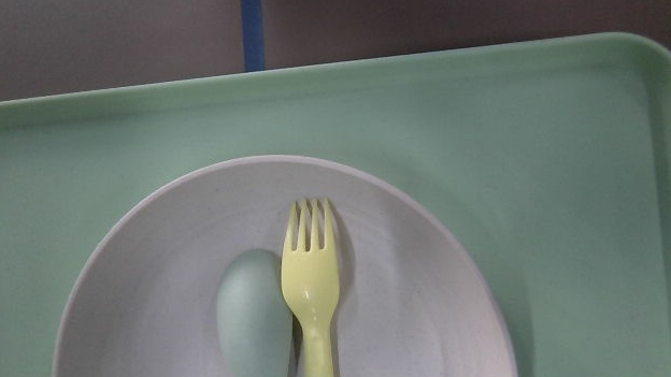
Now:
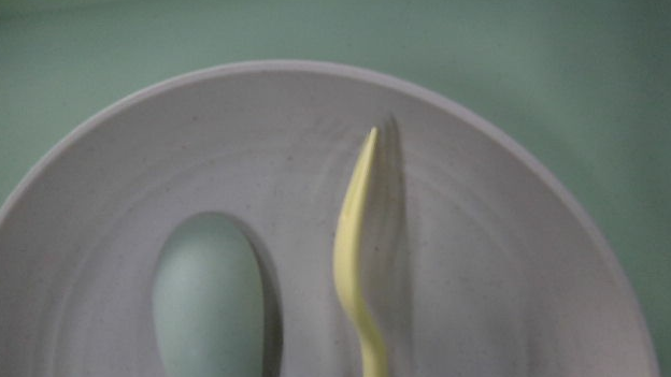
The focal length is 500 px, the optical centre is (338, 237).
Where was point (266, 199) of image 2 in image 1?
[263, 240]
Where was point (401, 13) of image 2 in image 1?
[349, 117]
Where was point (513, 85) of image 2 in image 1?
[422, 162]
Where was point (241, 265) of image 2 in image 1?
[247, 284]
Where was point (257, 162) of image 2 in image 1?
[257, 216]
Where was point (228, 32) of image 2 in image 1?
[236, 130]
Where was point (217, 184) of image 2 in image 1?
[231, 231]
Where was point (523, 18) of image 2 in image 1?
[427, 119]
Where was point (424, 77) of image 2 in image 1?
[365, 158]
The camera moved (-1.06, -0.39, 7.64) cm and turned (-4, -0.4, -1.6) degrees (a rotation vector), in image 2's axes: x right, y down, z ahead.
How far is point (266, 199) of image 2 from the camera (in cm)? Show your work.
In image 1: (263, 240)
Lens distortion: small
Without the rotation = (263, 240) rotated by (4, 0.4, 1.6) degrees = (267, 203)
Disparity in y = 203 - 199 = 4 px, too small to triangulate
Depth by eye ≈ 14.9 cm
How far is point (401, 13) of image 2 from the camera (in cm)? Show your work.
In image 1: (349, 117)
Lens distortion: small
Without the rotation = (349, 117) rotated by (4, 0.4, 1.6) degrees = (357, 80)
Disparity in y = 80 - 13 = 67 px
Pixels from centre = 80 - 237 = -157 px
Depth = (focal length * move down - pixels from centre * move ahead) / disparity = (500 * (-0.39) - (-157) * 7.64) / 67 = (-195 - (-1199.48)) / 67 = 1004.48 / 67 = 15.0 cm
